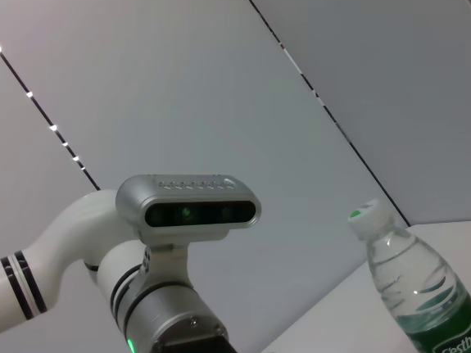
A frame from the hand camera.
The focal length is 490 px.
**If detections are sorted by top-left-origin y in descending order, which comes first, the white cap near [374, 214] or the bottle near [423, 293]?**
the bottle

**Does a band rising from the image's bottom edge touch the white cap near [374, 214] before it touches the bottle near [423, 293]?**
no

